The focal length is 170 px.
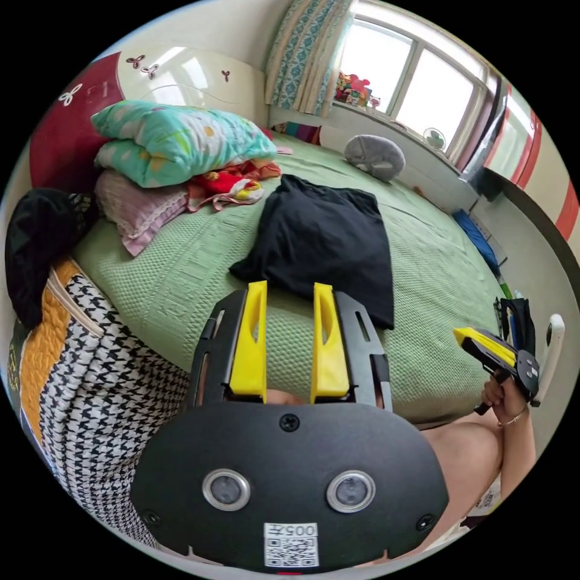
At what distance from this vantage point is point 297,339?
0.766ft

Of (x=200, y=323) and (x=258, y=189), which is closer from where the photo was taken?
(x=200, y=323)

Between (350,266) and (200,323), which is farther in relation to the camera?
(350,266)

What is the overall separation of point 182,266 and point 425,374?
475mm

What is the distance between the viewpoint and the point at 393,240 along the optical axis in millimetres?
422

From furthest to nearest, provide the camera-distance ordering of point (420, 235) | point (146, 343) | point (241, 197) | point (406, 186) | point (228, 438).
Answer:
1. point (406, 186)
2. point (420, 235)
3. point (241, 197)
4. point (146, 343)
5. point (228, 438)

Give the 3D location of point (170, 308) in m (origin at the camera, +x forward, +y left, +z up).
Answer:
(0.206, 0.177, -0.020)

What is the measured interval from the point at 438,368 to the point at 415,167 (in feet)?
5.494

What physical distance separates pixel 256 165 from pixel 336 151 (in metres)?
1.169

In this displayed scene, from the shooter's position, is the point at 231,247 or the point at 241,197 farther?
the point at 241,197

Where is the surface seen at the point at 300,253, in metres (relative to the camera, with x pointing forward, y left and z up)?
(0.271, -0.012, 0.066)

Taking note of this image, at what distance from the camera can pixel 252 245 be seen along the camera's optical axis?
30.3 centimetres

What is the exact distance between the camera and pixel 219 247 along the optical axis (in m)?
0.284

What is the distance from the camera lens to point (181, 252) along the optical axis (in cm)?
25.0

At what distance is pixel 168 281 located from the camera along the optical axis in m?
0.219

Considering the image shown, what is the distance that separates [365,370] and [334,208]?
39.1cm

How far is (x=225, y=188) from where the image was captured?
333 mm

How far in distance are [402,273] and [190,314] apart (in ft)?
1.432

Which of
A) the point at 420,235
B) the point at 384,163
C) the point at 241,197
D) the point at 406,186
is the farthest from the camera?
the point at 406,186

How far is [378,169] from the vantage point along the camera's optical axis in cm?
87.9

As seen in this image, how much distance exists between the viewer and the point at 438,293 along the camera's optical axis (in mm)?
366

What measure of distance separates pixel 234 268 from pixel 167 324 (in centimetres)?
13.1

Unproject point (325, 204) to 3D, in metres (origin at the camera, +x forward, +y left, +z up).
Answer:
(0.376, -0.079, 0.218)
